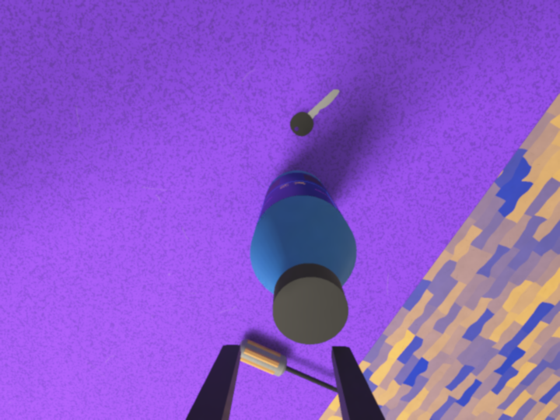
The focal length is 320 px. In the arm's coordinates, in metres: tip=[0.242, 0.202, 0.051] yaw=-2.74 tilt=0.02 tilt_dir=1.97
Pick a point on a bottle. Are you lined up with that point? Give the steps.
Bottle: at (303, 243)
Spot straight below the gripper: (286, 313)
Error right in the image: about 0.008 m
Error up in the image: about 0.018 m
Image right, in the arm's axes = (cos(yaw), sin(yaw)) = (cos(-2.74), sin(-2.74)) = (-0.920, -0.391)
Image up, in the arm's axes = (-sin(yaw), cos(yaw)) = (0.391, -0.920)
Move = error right * image right + error up * image up = 0.008 * (-0.920, -0.391) + 0.018 * (0.391, -0.920) = (0.000, -0.020) m
Target = tip + move = (0.242, 0.202) + (0.000, -0.020) = (0.242, 0.182) m
Length of the move = sqrt(0.000^2 + (-0.020)^2) = 0.02000 m
Lined up (within 0.02 m)? 0.02000 >= 0.02, so no
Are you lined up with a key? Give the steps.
Key: at (306, 118)
Spot straight below the gripper: (286, 313)
Error right in the image: about 0.018 m
Error up in the image: about 0.078 m
Image right, in the arm's axes = (cos(yaw), sin(yaw)) = (cos(-2.74), sin(-2.74)) = (-0.920, -0.391)
Image up, in the arm's axes = (-sin(yaw), cos(yaw)) = (0.391, -0.920)
Move = error right * image right + error up * image up = 0.018 * (-0.920, -0.391) + 0.078 * (0.391, -0.920) = (0.014, -0.079) m
Target = tip + move = (0.242, 0.202) + (0.014, -0.079) = (0.256, 0.123) m
Length of the move = sqrt(0.014^2 + (-0.079)^2) = 0.080 m
Lined up (within 0.02 m)? 0.080 >= 0.02, so no
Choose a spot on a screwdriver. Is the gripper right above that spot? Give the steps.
Screwdriver: at (273, 362)
Spot straight below the gripper: (286, 313)
Error right in the image: about -0.015 m
Error up in the image: about -0.168 m
Image right, in the arm's axes = (cos(yaw), sin(yaw)) = (cos(-2.74), sin(-2.74)) = (-0.920, -0.391)
Image up, in the arm's axes = (-sin(yaw), cos(yaw)) = (0.391, -0.920)
Move = error right * image right + error up * image up = -0.015 * (-0.920, -0.391) + (-0.168) * (0.391, -0.920) = (-0.052, 0.160) m
Target = tip + move = (0.242, 0.202) + (-0.052, 0.160) = (0.190, 0.362) m
Length of the move = sqrt((-0.052)^2 + 0.160^2) = 0.168 m
Lined up (within 0.02 m)? 0.168 >= 0.02, so no
